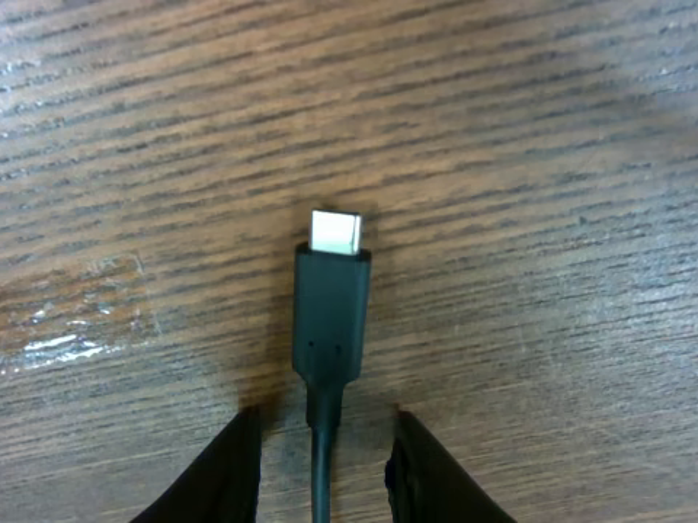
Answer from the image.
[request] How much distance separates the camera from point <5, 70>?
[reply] It's about 64 mm away.
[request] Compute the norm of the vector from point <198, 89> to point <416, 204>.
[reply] Looks like 38 mm.
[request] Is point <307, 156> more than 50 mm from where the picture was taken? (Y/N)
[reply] Y
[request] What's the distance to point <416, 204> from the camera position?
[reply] The camera is 77 mm from point <416, 204>.
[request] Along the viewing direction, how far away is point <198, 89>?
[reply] About 67 mm.
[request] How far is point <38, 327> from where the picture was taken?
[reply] Maybe 81 mm.
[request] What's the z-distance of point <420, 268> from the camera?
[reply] Somewhere near 82 mm.
